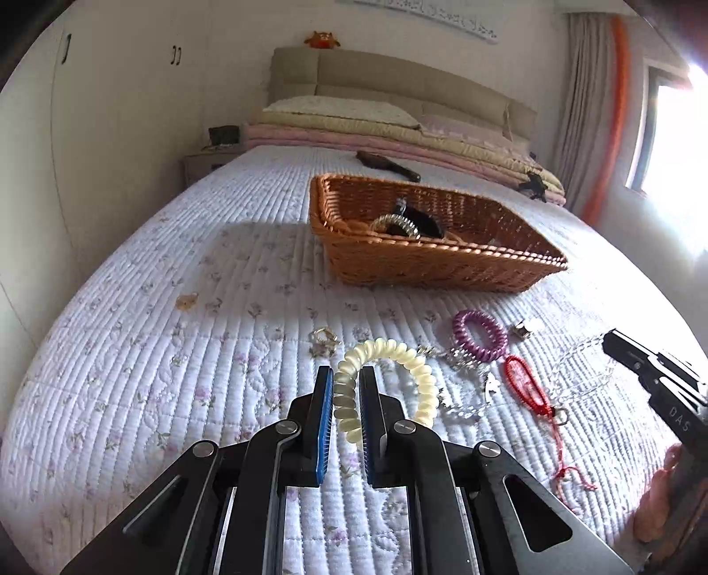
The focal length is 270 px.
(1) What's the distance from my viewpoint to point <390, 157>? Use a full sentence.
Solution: Point <390, 157> sits 98.6 cm from the camera.
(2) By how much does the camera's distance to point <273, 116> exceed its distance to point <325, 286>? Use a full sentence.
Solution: Along the optical axis, point <273, 116> is offset behind point <325, 286> by 67.6 cm.
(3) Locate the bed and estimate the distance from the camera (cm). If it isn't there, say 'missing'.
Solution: <176, 354>, 16.2 cm
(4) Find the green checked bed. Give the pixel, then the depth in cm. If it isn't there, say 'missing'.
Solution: missing
